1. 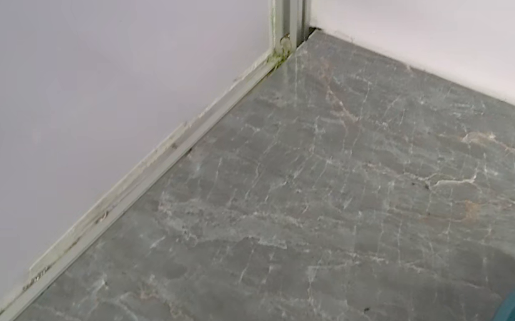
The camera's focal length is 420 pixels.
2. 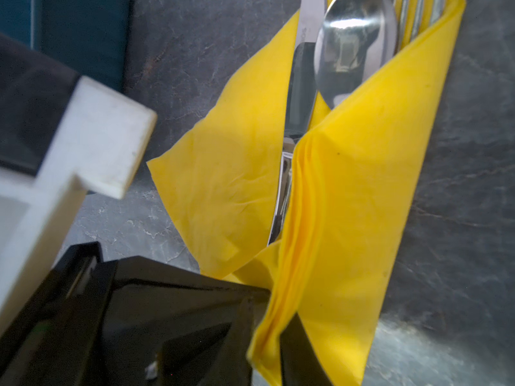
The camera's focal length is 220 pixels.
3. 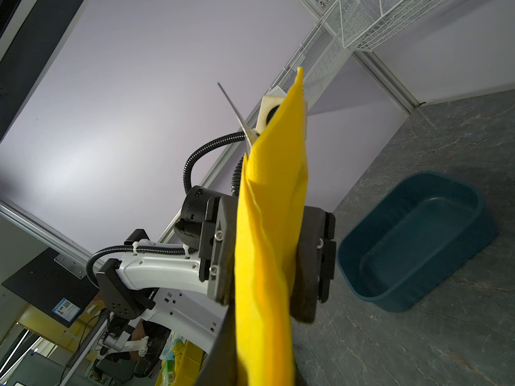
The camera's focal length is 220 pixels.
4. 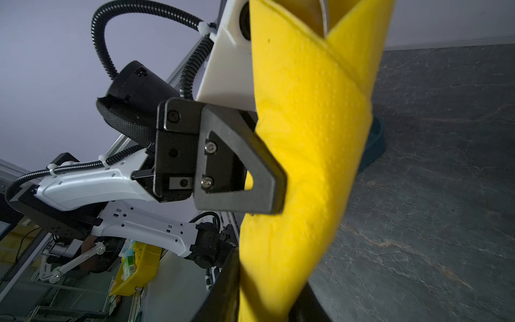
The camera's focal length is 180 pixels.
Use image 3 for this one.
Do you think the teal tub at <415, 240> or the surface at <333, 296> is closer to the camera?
the teal tub at <415, 240>
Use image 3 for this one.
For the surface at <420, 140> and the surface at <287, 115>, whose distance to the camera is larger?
the surface at <420, 140>
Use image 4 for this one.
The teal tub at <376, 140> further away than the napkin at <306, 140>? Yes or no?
yes
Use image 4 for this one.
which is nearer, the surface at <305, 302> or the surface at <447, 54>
the surface at <305, 302>
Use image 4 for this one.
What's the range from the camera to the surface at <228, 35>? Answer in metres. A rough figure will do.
~0.10 m
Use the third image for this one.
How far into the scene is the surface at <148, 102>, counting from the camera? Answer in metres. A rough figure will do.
~0.65 m
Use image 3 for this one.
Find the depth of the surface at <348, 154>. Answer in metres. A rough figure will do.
~0.75 m
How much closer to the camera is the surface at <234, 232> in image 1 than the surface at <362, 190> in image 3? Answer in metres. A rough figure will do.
0.36 m
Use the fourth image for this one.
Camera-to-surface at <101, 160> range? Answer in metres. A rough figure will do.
~0.24 m
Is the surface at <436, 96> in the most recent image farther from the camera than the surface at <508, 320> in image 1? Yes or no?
yes
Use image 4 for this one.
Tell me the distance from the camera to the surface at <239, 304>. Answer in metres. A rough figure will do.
~0.07 m
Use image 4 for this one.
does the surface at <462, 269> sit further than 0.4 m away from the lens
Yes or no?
no
